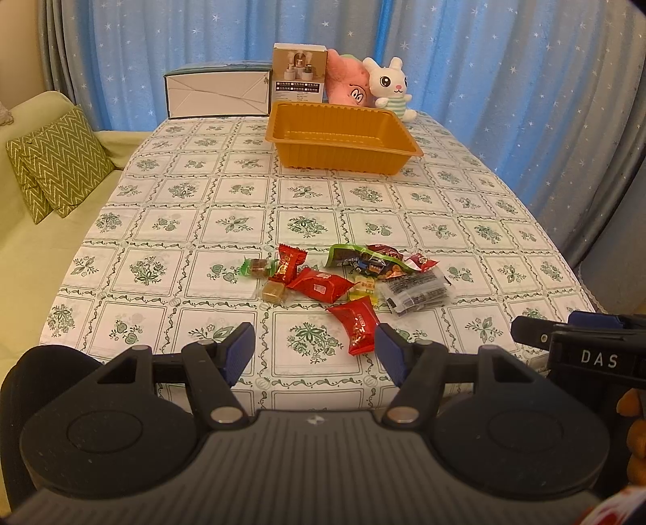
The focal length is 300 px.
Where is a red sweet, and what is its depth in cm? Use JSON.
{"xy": [292, 257], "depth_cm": 34.3}
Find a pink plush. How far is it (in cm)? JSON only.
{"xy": [346, 75], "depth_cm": 68.2}
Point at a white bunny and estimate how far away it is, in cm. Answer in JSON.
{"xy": [389, 84], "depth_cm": 66.4}
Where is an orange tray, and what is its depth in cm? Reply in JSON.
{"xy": [310, 133], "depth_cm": 62.9}
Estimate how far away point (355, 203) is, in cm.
46.6
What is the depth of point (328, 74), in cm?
68.5
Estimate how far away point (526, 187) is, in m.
1.073
